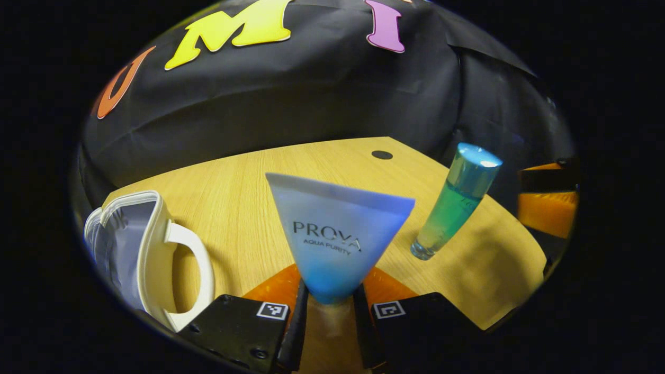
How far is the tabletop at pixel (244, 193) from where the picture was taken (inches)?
It's 9.6 inches away.
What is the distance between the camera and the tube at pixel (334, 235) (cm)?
7.0 centimetres from the camera.
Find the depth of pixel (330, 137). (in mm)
Somewhere near 456 millimetres.
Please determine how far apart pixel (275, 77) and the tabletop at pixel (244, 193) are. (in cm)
roughly 31.0 centimetres
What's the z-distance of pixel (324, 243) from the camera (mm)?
Approximately 72 millimetres.
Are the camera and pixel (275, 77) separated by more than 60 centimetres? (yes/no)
no
